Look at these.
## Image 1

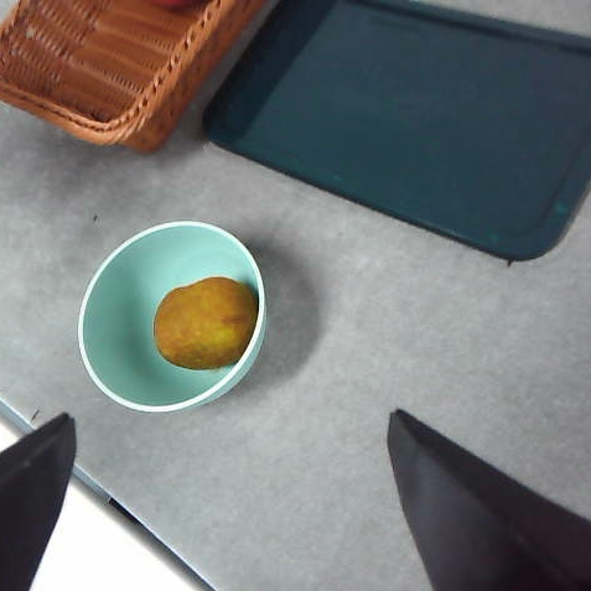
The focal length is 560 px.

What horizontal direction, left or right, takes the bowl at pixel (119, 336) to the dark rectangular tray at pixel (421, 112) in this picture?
Right.
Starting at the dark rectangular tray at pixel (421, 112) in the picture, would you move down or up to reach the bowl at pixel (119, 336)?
Down.
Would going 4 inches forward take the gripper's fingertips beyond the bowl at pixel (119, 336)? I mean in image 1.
No.
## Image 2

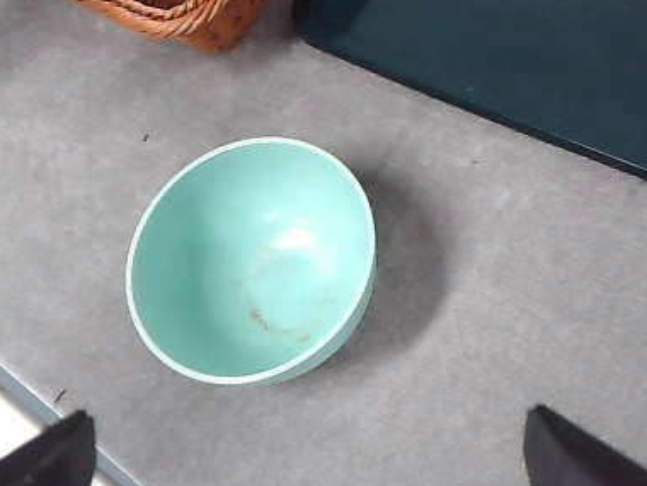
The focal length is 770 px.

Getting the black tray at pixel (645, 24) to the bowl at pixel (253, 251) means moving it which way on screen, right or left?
Left.
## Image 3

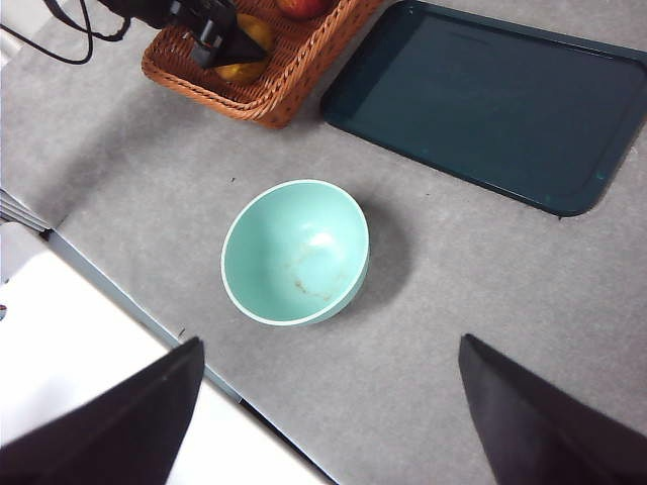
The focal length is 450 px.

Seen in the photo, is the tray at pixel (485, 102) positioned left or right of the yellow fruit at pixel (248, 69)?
Right.
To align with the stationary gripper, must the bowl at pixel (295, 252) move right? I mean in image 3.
Yes.
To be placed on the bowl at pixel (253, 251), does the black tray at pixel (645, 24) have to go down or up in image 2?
Down.
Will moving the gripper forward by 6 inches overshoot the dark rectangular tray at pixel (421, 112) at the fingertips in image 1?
No.
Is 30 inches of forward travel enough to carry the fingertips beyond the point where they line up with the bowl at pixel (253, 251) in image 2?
Yes.
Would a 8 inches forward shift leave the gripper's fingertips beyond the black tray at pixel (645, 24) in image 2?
No.
